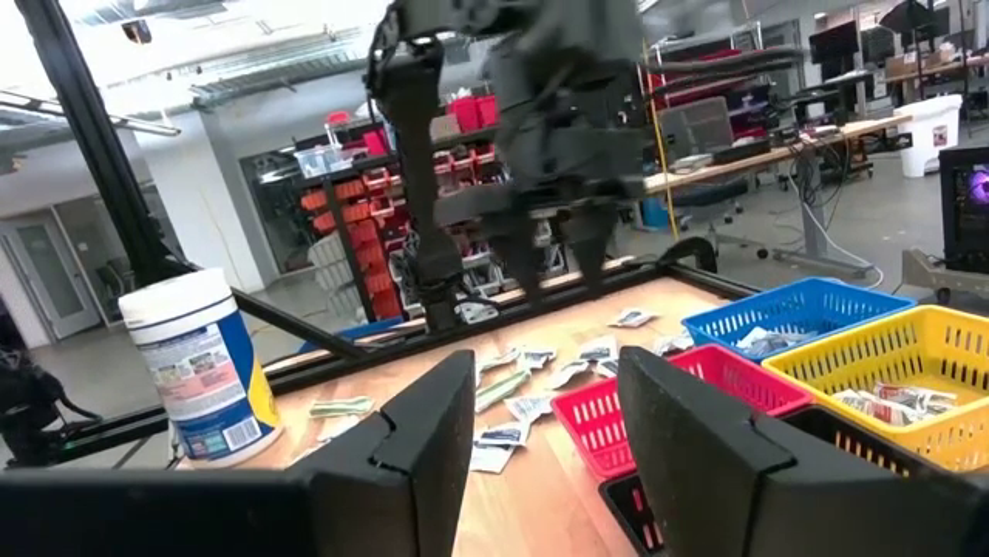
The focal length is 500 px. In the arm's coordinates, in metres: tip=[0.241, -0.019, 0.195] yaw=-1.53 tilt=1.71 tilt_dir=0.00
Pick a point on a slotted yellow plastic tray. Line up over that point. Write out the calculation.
Slotted yellow plastic tray: pixel (921, 347)
Where the gripper would land: below the image
Gap right in the image ≈ 0.288 m
Gap up in the image ≈ 0.266 m
Image right, in the arm's axes = (cos(yaw), sin(yaw)) = (cos(-1.53), sin(-1.53)) = (0.041, -0.999)
Image up, in the arm's axes = (-sin(yaw), cos(yaw)) = (0.999, 0.041)
Move = gap right · image right + gap up · image up = 0.288 · (0.041, -0.999) + 0.266 · (0.999, 0.041) = (0.278, -0.277) m
Goal = tip + move = (0.241, -0.019) + (0.278, -0.277) = (0.519, -0.296) m
Distance to move = √(0.278² + (-0.277)²) = 0.392 m
Lined up before moving (within 0.02 m)? 0.392 ≥ 0.02, so no
